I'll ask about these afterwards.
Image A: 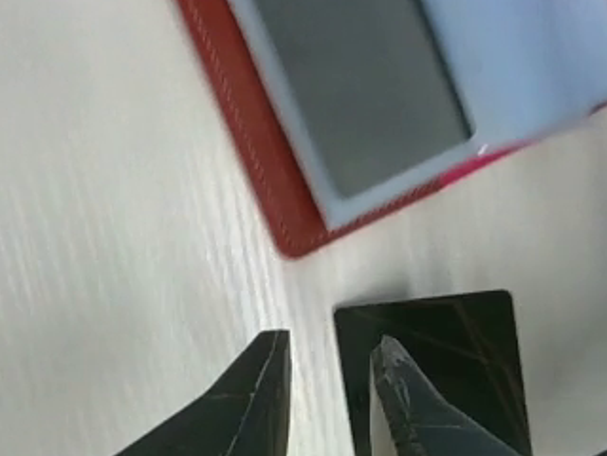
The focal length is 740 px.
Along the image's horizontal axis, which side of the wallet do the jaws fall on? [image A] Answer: left
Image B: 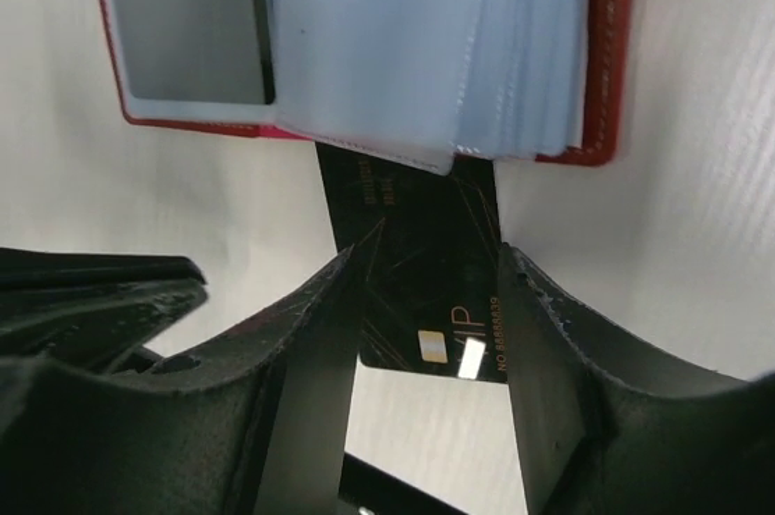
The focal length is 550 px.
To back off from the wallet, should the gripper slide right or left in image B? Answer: right
